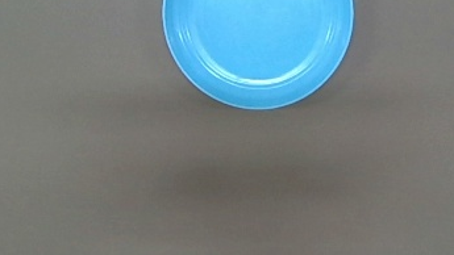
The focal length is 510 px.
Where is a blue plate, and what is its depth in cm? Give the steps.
Pixel: (258, 5)
Endpoints: (163, 13), (353, 13)
Size in pixels = 353 - 163 = 190 px
Real size ≈ 19.6 cm
Depth = focal length · real size / size in pixels = 510 · 19.6 / 190 = 52.6 cm
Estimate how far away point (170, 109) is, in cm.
57.5
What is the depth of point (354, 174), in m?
0.59
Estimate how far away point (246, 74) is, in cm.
56.1
